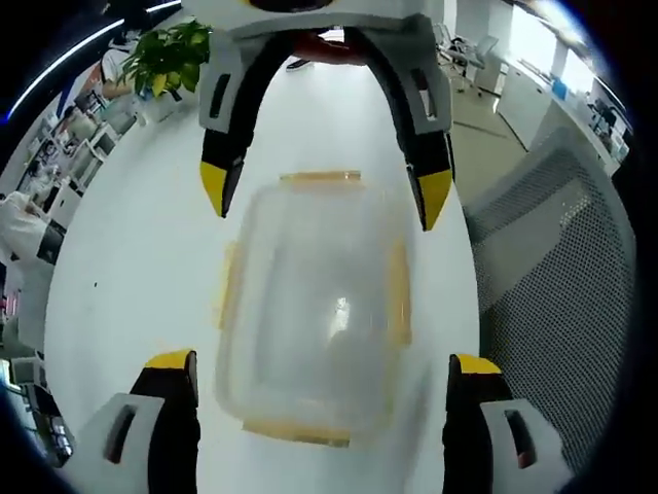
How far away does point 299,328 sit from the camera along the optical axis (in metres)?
0.186

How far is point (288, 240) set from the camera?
224 millimetres

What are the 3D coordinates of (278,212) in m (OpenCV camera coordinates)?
(-0.055, -0.048, 0.240)

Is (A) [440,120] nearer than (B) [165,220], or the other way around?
(A) [440,120]

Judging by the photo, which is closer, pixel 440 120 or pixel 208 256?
pixel 440 120

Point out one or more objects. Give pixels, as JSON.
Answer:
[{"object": "grey mesh office chair", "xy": [556, 268]}, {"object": "clear plastic food container", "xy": [314, 309]}, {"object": "white table", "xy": [133, 257]}, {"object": "green plant", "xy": [171, 57]}]

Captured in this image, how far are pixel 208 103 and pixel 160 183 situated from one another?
34.4cm

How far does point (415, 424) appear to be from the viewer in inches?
5.42

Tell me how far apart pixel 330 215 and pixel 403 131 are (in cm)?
14.7

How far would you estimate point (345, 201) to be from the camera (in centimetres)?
23.7

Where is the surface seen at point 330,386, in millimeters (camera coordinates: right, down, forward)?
(3, 112, 163)

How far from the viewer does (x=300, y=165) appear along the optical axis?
0.269m

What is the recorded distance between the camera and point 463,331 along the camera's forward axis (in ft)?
0.549

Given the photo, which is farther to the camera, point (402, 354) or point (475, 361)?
point (402, 354)

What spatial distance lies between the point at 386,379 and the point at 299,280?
0.396ft

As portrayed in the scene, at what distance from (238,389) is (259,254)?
5.49 inches

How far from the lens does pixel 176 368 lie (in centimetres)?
6.9

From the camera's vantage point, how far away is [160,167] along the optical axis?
334 millimetres
